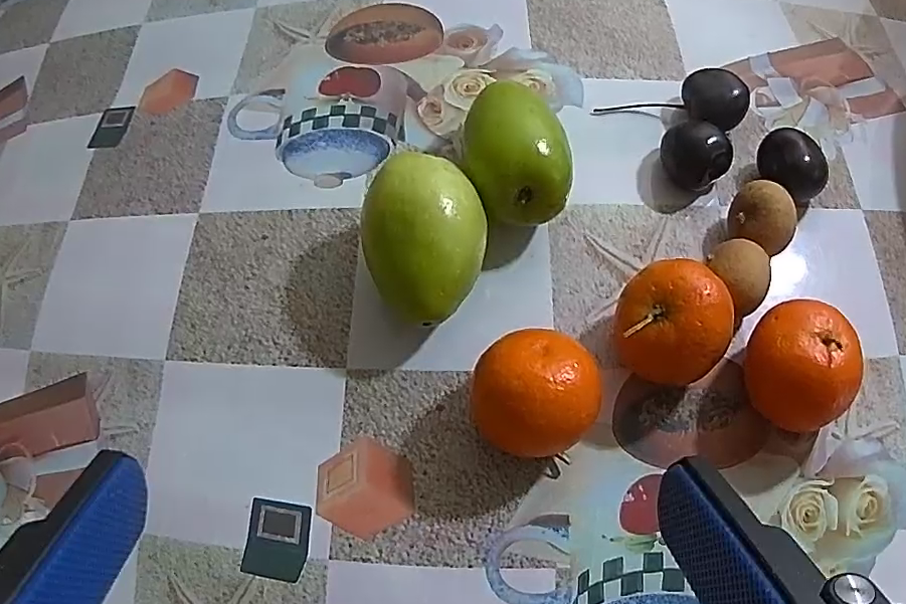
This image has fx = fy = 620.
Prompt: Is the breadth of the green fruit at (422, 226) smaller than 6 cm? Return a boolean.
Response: True

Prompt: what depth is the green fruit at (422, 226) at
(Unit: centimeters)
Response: ~17.9 cm

